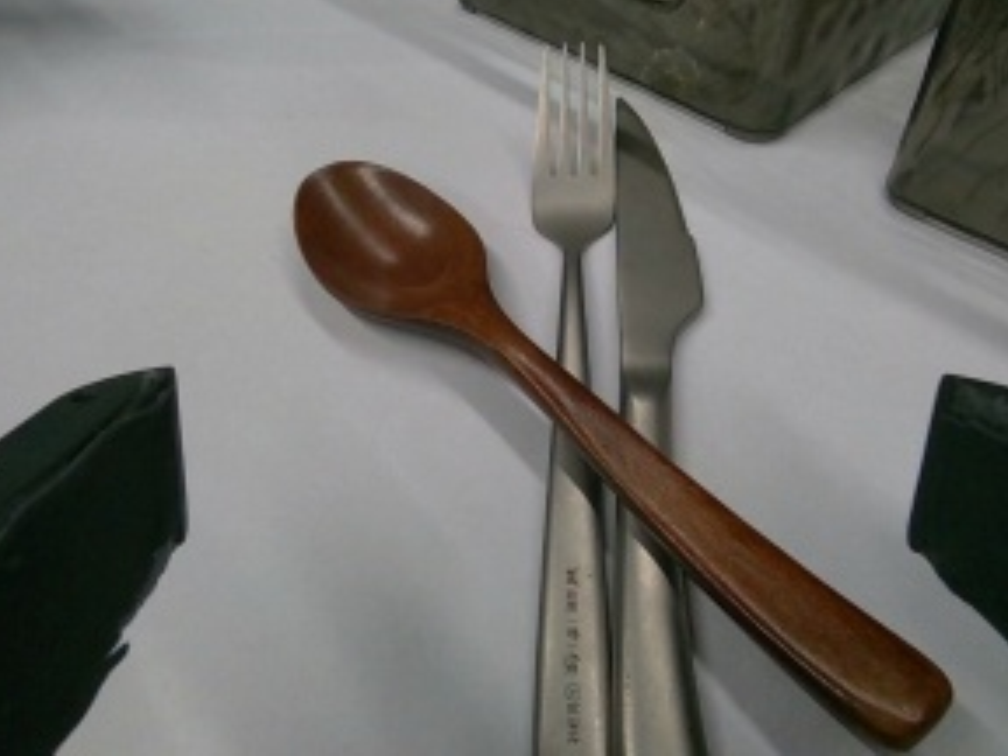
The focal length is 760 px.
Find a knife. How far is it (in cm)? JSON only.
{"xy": [656, 715], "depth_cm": 12.3}
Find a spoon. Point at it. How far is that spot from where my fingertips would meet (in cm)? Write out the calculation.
Where the fingertips would meet: at (528, 380), depth ~ 11.2 cm
Spoon: at (390, 243), depth ~ 18.6 cm
Forward = object depth - fingertip depth = 18.6 - 11.2 = 7.4 cm
Right of the fingertips ~ -2.8 cm
Down from the fingertips ~ -2.9 cm
Straight-line distance = sqrt(forward**2 + right**2 + down**2) = sqrt(7.4**2 + (-2.8)**2 + (-2.9)**2) = 8.4 cm
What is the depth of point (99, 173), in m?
0.255
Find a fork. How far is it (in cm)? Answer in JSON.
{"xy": [575, 106], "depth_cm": 24.6}
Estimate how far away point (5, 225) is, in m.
0.241
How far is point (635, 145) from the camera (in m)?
0.227
